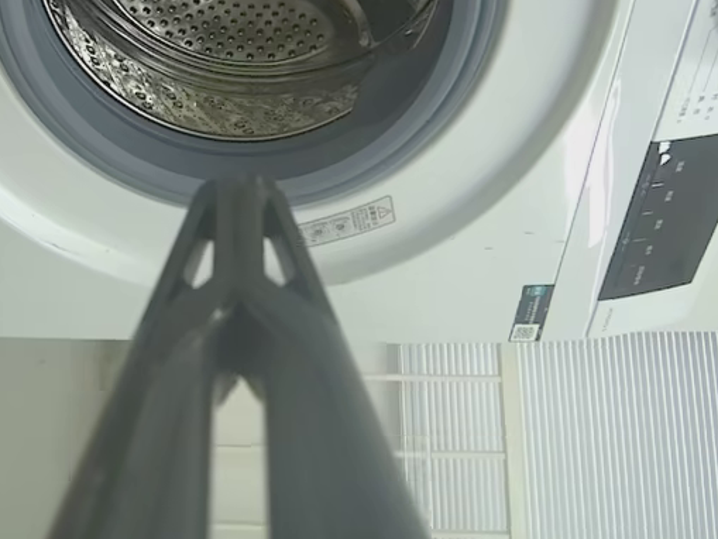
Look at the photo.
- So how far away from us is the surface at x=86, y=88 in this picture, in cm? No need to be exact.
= 48
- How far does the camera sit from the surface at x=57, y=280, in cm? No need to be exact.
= 56
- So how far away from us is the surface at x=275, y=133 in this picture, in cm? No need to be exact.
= 55
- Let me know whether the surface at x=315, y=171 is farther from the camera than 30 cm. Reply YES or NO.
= YES
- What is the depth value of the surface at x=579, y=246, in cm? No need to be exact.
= 58
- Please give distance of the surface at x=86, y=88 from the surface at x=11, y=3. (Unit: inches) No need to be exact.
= 3
